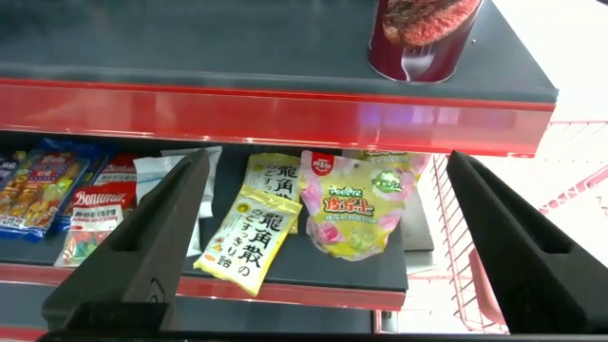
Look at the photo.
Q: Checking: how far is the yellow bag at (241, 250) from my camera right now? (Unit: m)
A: 0.558 metres
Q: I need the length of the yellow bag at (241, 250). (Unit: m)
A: 0.185 metres
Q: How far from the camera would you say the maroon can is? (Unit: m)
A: 0.193 metres
